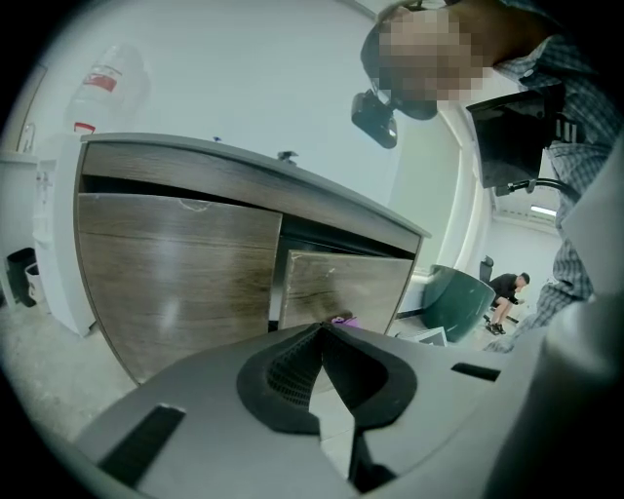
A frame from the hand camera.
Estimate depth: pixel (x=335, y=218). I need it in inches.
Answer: From the viewpoint of this photo, pixel (x=335, y=218) is 9.8 inches away.
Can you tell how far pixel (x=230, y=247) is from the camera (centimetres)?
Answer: Looking through the camera, pixel (x=230, y=247) is about 20.3 centimetres away.
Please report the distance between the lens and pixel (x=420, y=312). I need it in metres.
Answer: Measured from the camera, pixel (x=420, y=312) is 1.421 metres away.
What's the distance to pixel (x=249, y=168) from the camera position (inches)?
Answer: From the viewpoint of this photo, pixel (x=249, y=168) is 7.0 inches away.
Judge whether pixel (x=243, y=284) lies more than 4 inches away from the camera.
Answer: Yes.
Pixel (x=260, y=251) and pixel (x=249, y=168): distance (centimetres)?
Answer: The actual distance between pixel (x=260, y=251) and pixel (x=249, y=168) is close to 12.5 centimetres.
